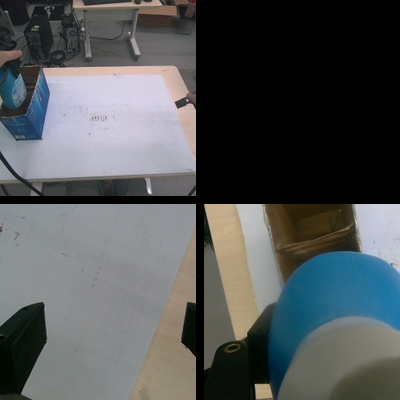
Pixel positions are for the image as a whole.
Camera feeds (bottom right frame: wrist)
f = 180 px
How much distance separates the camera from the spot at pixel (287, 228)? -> Approximately 30.2 cm
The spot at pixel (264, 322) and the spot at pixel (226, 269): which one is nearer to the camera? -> The spot at pixel (264, 322)
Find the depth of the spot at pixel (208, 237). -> Approximately 111.7 cm
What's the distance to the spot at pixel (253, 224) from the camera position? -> Approximately 40.7 cm
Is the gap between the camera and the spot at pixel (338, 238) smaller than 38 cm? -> Yes
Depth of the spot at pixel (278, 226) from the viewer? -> Approximately 25.3 cm
